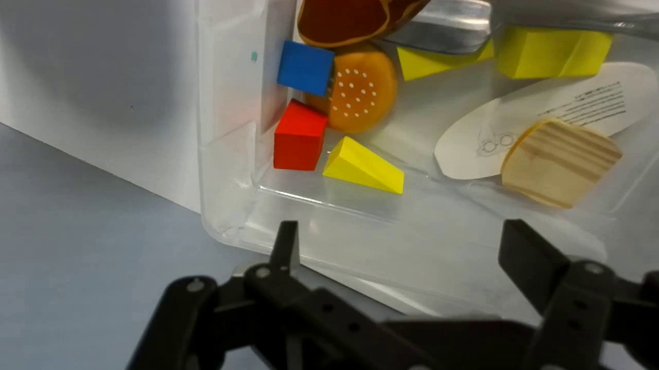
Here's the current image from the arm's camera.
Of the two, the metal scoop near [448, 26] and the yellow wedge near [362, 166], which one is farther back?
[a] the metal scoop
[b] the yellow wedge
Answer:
b
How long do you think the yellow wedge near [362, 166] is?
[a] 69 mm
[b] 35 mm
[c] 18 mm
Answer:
a
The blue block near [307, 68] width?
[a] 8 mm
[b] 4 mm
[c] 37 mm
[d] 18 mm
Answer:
c
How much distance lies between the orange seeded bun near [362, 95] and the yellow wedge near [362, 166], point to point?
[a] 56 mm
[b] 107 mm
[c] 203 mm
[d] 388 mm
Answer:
a
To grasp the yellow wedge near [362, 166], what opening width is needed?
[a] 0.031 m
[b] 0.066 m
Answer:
a
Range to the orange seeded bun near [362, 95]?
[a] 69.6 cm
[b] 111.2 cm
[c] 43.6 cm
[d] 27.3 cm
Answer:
d
